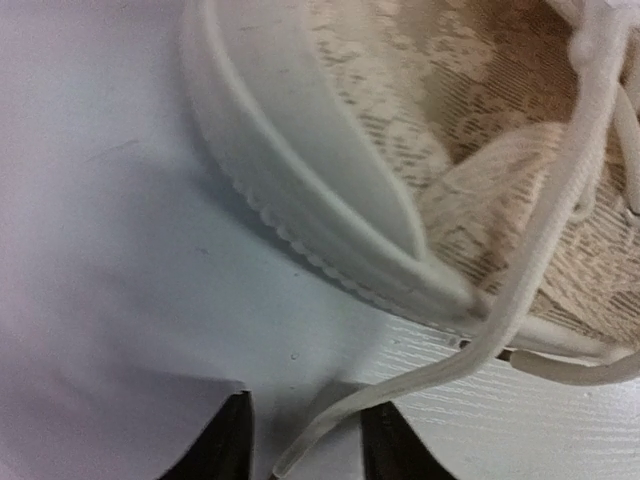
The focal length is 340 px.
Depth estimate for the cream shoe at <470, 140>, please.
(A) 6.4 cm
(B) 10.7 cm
(A)
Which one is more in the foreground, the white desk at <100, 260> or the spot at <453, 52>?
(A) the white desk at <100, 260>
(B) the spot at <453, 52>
(B)
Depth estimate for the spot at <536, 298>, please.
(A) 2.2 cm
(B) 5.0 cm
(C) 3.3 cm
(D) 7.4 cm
(B)
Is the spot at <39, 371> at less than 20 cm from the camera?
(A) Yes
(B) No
(A)
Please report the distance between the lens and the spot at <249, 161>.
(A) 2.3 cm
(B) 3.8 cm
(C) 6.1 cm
(C)
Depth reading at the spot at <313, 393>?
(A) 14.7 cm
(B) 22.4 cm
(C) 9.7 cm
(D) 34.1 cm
(C)
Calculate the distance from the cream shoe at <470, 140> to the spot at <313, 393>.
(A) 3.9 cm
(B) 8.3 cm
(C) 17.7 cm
(B)
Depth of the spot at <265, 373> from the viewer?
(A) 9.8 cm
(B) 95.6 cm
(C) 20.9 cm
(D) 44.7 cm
(A)
